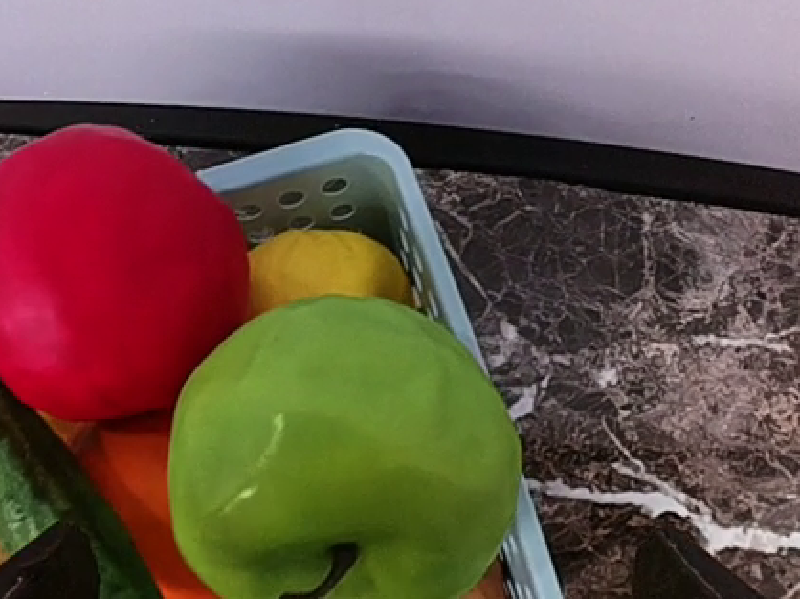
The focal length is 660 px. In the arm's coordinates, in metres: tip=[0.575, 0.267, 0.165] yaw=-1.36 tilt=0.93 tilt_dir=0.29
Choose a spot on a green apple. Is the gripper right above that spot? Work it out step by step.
Green apple: at (345, 456)
Spot straight below the gripper: (379, 565)
Gap right in the image ≈ -0.004 m
Gap up in the image ≈ 0.020 m
Image right, in the arm's axes = (cos(yaw), sin(yaw)) = (cos(-1.36), sin(-1.36)) = (0.209, -0.978)
Image up, in the arm's axes = (-sin(yaw), cos(yaw)) = (0.978, 0.209)
Move = gap right × image right + gap up × image up = -0.004 × (0.209, -0.978) + 0.020 × (0.978, 0.209) = (0.019, 0.008) m
Target = tip + move = (0.575, 0.267) + (0.019, 0.008) = (0.594, 0.275) m
Length of the move = √(0.019² + 0.008²) = 0.021 m
Lined up (within 0.02 m)? 0.021 ≥ 0.02, so no
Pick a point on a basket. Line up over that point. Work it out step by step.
Basket: at (345, 178)
Spot straight below the gripper: (379, 565)
Gap right in the image ≈ -0.014 m
Gap up in the image ≈ 0.116 m
Image right, in the arm's axes = (cos(yaw), sin(yaw)) = (cos(-1.36), sin(-1.36)) = (0.209, -0.978)
Image up, in the arm's axes = (-sin(yaw), cos(yaw)) = (0.978, 0.209)
Move = gap right × image right + gap up × image up = -0.014 × (0.209, -0.978) + 0.116 × (0.978, 0.209) = (0.111, 0.038) m
Target = tip + move = (0.575, 0.267) + (0.111, 0.038) = (0.686, 0.305) m
Length of the move = √(0.111² + 0.038²) = 0.117 m
Lined up to begin with (within 0.02 m)? 0.117 ≥ 0.02, so no
